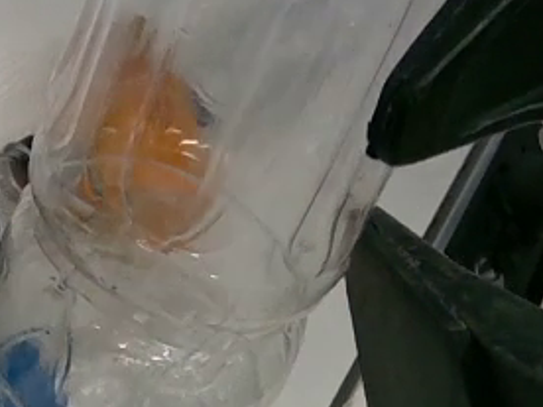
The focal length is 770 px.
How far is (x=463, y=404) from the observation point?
8.3 centimetres

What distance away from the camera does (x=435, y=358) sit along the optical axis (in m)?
0.092

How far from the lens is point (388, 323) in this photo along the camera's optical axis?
0.113 m

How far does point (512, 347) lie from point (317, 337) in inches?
15.30

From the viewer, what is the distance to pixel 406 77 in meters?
0.096

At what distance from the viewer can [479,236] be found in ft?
1.900

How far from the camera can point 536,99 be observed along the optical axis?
11.5 centimetres

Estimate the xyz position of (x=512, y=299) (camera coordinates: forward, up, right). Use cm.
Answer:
(9.7, -1.1, 2.9)

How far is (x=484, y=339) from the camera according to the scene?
0.084 metres

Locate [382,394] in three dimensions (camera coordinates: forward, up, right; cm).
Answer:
(11.7, -2.7, 1.6)

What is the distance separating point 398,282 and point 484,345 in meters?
0.026

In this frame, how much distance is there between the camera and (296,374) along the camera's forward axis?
1.464ft

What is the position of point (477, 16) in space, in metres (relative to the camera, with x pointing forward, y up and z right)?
(0.095, 0.023, 0.025)

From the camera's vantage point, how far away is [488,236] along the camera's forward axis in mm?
586

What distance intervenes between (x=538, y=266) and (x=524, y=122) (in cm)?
52.8
